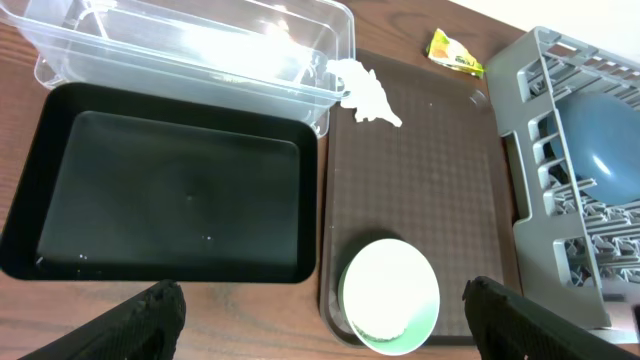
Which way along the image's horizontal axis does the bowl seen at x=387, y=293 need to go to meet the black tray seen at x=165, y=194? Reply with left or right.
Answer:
Left.
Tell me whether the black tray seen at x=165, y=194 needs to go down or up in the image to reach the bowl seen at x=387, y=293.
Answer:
Down.
